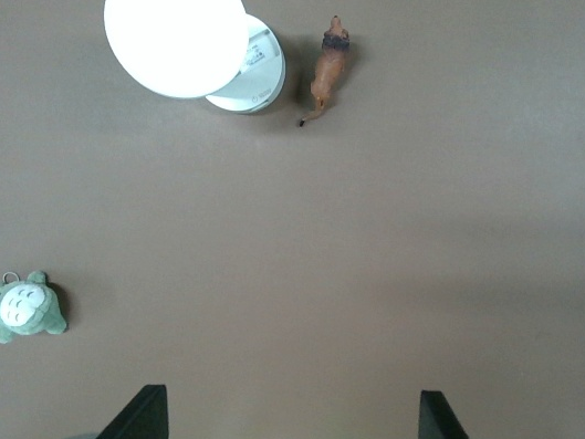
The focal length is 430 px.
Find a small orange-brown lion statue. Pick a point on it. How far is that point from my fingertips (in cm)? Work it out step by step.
Where the fingertips would meet: at (293, 414), depth ~ 16.4 cm
Small orange-brown lion statue: at (335, 42), depth ~ 49.3 cm
Forward = object depth - fingertip depth = 49.3 - 16.4 = 32.9 cm
Right of the fingertips ~ 2.7 cm
Down from the fingertips ~ -30.5 cm
Straight-line distance = sqrt(forward**2 + right**2 + down**2) = sqrt(32.9**2 + 2.7**2 + (-30.5)**2) = 44.9 cm
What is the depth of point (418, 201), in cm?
60.3
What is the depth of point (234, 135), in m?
0.592
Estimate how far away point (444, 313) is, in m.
0.639
